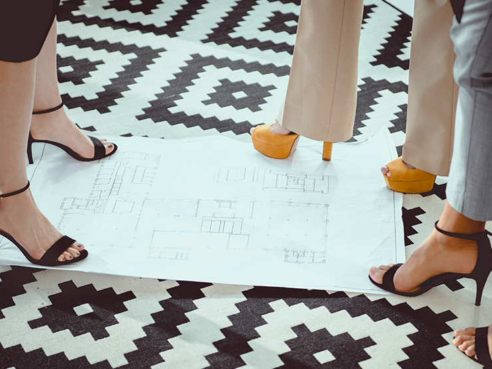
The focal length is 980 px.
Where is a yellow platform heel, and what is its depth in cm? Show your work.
Position in the image: (281, 143)
Edge pixels: (251, 138), (331, 152)
Size in pixels = sqrt((331 - 251)**2 + (152 - 138)**2) = 81 px
Real size ~ 18.5 cm
Depth = focal length * real size / size in pixels = 980 * 18.5 / 81 = 223.8 cm
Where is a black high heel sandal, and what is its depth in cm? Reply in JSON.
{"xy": [439, 278], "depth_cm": 183.3}
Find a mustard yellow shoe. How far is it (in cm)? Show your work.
Position in the image: (408, 178)
Edge pixels: (384, 174), (434, 185)
Size in pixels = sqrt((434 - 384)**2 + (185 - 174)**2) = 51 px
Real size ~ 11.1 cm
Depth = focal length * real size / size in pixels = 980 * 11.1 / 51 = 213.3 cm
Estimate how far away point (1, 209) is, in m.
1.866
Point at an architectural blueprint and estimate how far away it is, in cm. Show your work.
Position in the image: (225, 213)
Edge pixels: (36, 200), (400, 220)
Size in pixels = sqrt((400 - 36)**2 + (220 - 200)**2) = 365 px
Real size ~ 77.1 cm
Depth = focal length * real size / size in pixels = 980 * 77.1 / 365 = 207.0 cm
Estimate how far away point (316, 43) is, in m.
2.095
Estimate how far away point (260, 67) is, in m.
2.670
